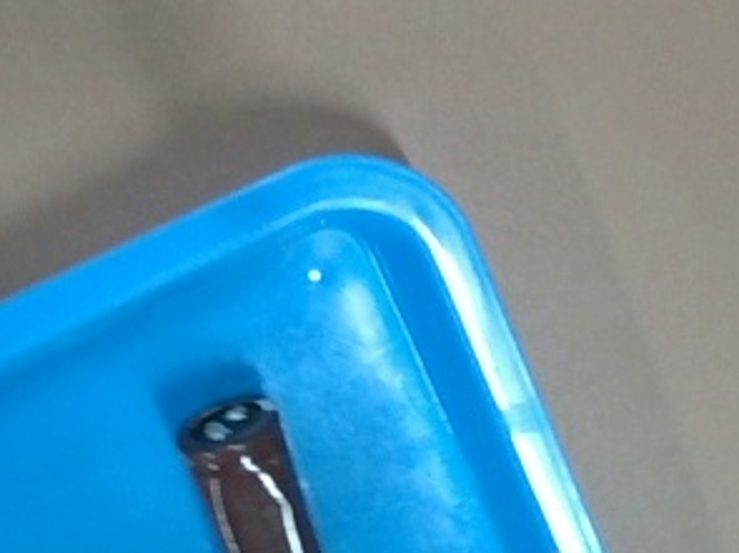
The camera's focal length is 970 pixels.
- camera depth of the capacitor at pixel 256,509: 0.26 meters
- depth to the tray floor at pixel 11,481: 0.27 meters
- farther item, the surface at 174,78 vs the surface at 667,294: the surface at 667,294
- depth to the surface at 715,33: 0.28 meters
- depth of the surface at 309,11: 0.26 meters
- the surface at 522,128 camera depth: 0.28 meters
- lens-to-surface at 670,128 distance: 0.29 meters
